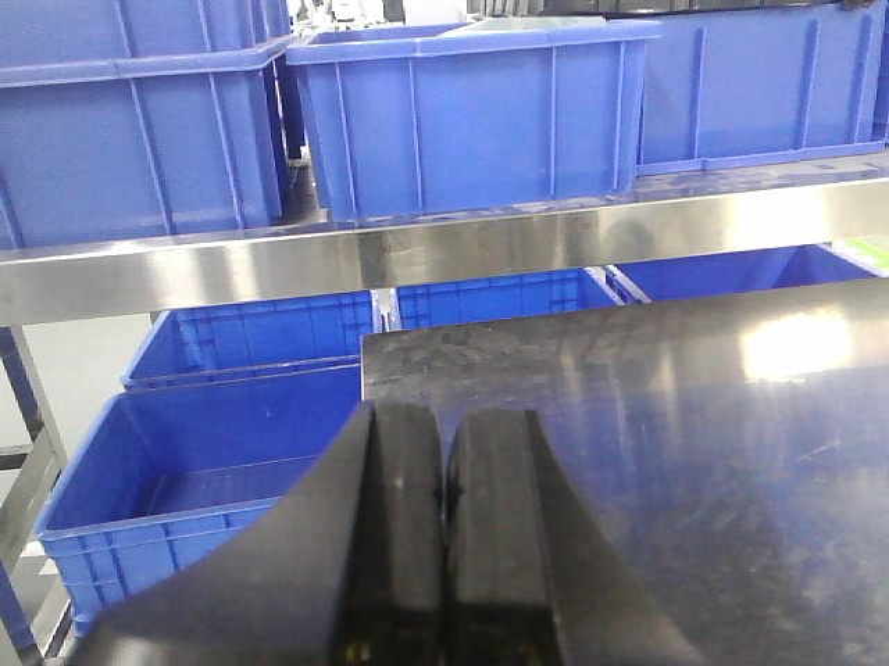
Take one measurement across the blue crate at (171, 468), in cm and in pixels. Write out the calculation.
Physical span ≈ 49.7 cm
Opposite edges: (45, 550), (325, 370)
Apparent span = √((325 − 45)² + (550 − 370)²) = 333 px
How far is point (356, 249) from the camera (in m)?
0.630
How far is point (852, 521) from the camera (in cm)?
38.9
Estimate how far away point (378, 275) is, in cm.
64.1
